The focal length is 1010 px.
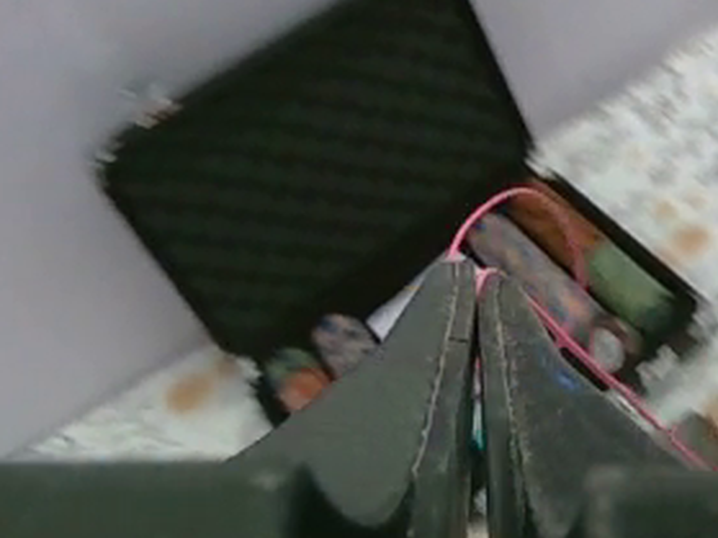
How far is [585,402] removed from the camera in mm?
93

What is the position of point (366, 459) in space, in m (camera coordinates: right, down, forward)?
(0.001, 0.015, 0.081)

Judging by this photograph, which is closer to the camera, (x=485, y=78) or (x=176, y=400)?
(x=485, y=78)

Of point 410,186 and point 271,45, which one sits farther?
point 410,186

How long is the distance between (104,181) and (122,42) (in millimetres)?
97

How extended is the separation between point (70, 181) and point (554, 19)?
0.413 metres

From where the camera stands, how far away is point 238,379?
85.5 centimetres

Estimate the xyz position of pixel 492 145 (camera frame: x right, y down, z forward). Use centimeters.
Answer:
(11.0, -10.1, 81.7)

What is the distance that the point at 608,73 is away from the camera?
90.4 centimetres

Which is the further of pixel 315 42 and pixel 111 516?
pixel 315 42

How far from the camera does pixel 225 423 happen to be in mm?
833

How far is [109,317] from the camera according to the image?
856mm

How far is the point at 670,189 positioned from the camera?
0.813m

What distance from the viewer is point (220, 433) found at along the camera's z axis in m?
0.827

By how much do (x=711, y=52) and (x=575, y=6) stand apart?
0.150 meters

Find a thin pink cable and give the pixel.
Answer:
(593, 364)

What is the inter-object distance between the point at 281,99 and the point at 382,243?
0.496ft

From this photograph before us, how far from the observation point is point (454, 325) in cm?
11.8
